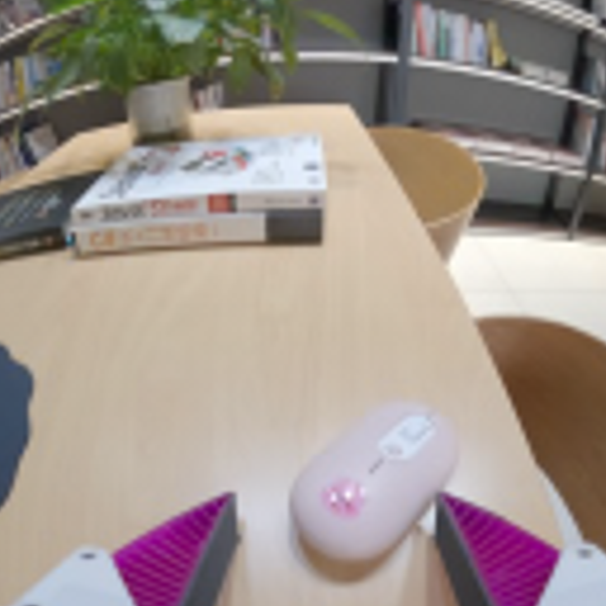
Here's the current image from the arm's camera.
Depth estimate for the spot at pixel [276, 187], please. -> approx. 38.5cm
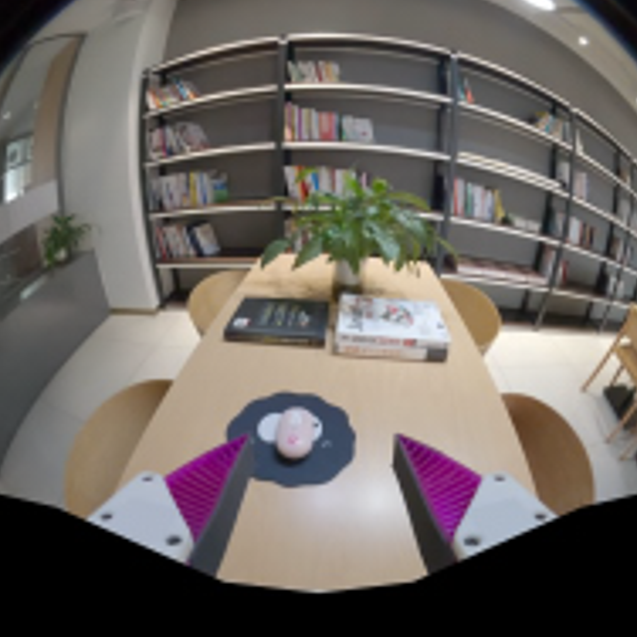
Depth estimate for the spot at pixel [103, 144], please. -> approx. 153.0cm
